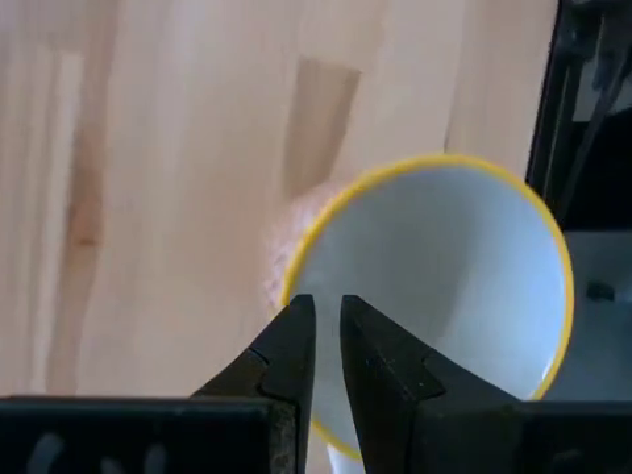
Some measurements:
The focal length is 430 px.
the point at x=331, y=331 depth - 11.9cm.
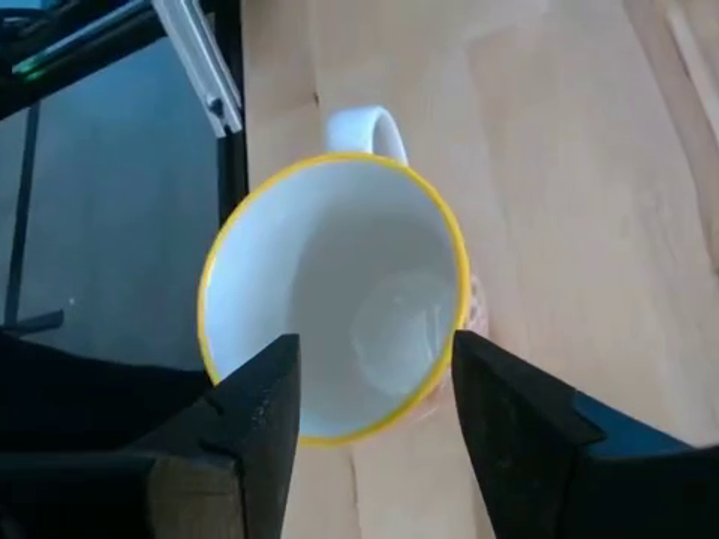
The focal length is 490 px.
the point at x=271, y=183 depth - 15.2cm.
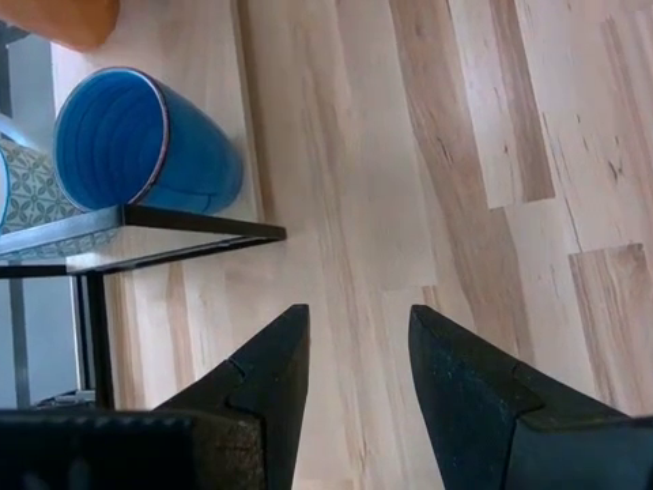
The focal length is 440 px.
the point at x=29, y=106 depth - 169.7cm.
